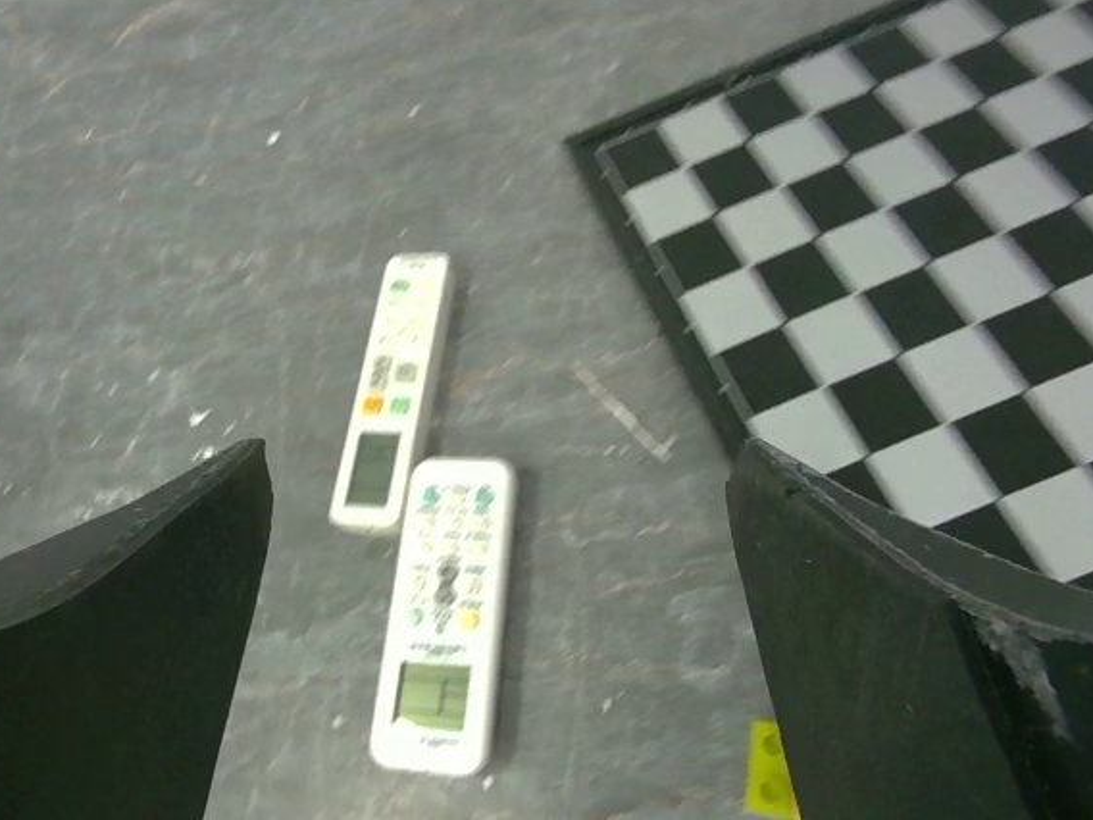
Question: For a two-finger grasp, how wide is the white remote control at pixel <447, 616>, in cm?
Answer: Maybe 4.9 cm.

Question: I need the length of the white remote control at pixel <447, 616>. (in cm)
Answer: It comes to about 13.0 cm.

